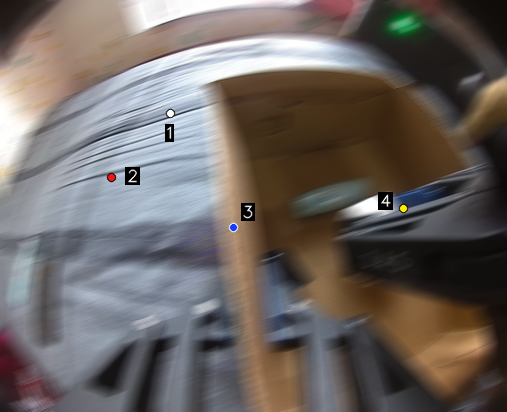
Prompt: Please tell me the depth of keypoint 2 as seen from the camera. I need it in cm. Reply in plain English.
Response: Close to 26.8 cm.

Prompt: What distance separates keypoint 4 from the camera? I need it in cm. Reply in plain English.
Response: 12.8 cm.

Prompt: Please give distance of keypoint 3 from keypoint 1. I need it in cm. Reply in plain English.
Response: Just about 36.8 cm.

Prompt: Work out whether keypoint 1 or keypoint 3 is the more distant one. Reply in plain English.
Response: That's keypoint 1.

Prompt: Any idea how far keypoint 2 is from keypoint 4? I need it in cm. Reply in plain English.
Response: Around 39.8 cm, point to point.

